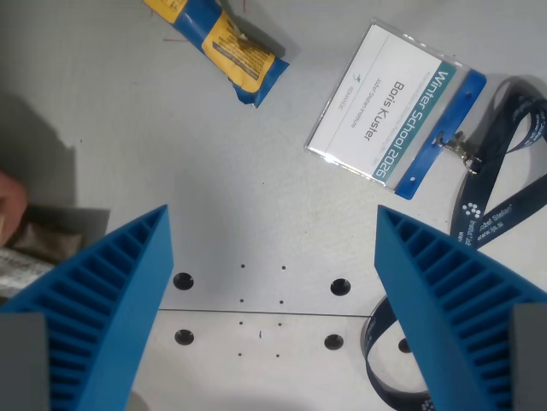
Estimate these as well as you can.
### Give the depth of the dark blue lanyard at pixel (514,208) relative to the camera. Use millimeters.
Roughly 424 millimeters from the viewpoint.

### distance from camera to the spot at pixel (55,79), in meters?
0.382 meters, roughly.

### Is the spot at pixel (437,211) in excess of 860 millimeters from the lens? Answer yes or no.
No.

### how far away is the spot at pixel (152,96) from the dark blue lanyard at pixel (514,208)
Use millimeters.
approx 301 millimeters

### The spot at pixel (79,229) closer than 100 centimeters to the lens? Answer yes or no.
Yes.

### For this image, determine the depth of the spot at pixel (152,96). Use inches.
The camera is 15.3 inches from the spot at pixel (152,96).

